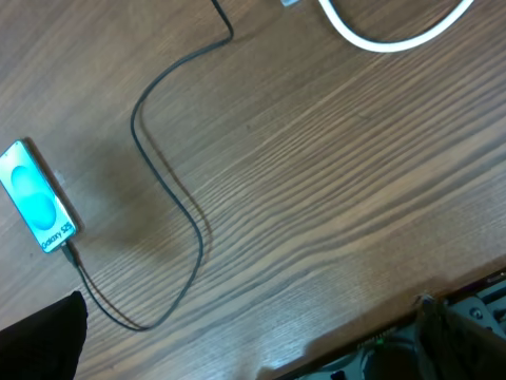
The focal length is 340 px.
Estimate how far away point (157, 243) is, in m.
0.417
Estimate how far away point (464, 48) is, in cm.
30.3
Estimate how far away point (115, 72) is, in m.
0.402
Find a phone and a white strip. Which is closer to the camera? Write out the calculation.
Phone: pixel (38, 204), depth: about 45.0 cm
White strip: pixel (375, 46), depth: about 31.7 cm
Compare the depths: 31.7 < 45.0
Closer to the camera: white strip
